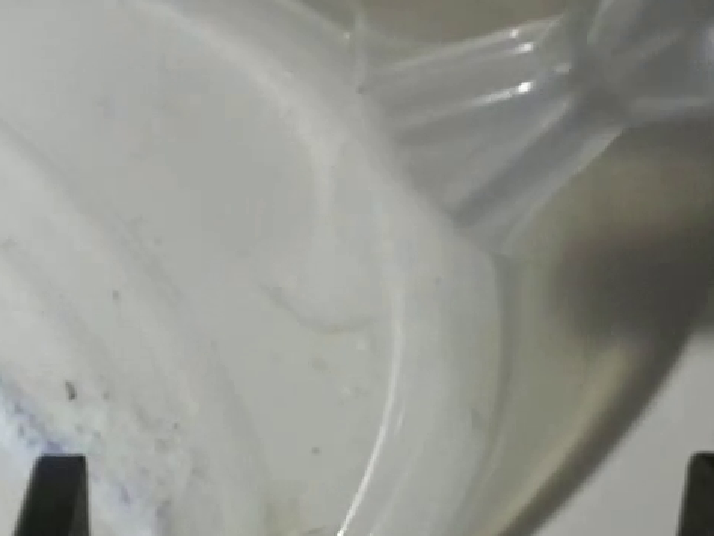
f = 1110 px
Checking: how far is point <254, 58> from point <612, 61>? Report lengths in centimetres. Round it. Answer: 7 centimetres
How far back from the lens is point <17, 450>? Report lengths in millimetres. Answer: 252 millimetres
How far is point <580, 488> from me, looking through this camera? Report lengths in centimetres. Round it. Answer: 25 centimetres
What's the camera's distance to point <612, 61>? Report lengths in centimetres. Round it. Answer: 22 centimetres
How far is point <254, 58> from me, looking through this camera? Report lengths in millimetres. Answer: 231 millimetres
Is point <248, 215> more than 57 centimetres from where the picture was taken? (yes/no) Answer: No
